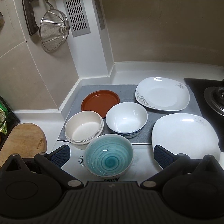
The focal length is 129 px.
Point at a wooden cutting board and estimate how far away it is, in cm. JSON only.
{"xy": [23, 141], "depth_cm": 40.7}
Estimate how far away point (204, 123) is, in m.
0.330
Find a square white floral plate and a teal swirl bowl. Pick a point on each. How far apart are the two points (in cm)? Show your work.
Square white floral plate: at (163, 94), depth ~ 48.5 cm
Teal swirl bowl: at (109, 155), depth ~ 32.9 cm
Gap across the image ~ 28.4 cm
Depth gap = 48.5 - 32.9 = 15.6 cm
Straight-line distance = sqrt(gap across the image**2 + depth gap**2) = sqrt(28.4**2 + 15.6**2) = 32.4 cm
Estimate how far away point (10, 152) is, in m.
0.373
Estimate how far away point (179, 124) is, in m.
0.361
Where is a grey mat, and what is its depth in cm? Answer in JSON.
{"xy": [126, 93], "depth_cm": 51.5}
